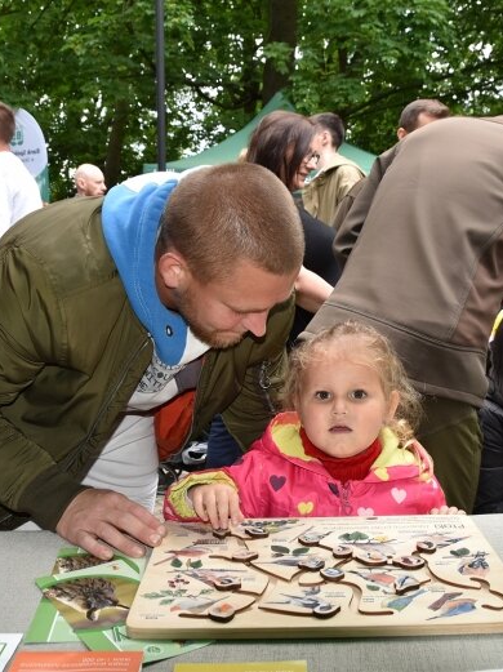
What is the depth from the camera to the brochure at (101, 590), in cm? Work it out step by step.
Edges: (35, 611), (208, 642)
Real size across the line of sight: about 24.2 cm
Size in the image = sqrt((208 - 35)^2 + (642 - 611)^2) = 176 px
Focal length: about 910 px
Distance from the camera = focal length * real size / size in the image = 910 * 24.2 / 176 = 125.1 cm
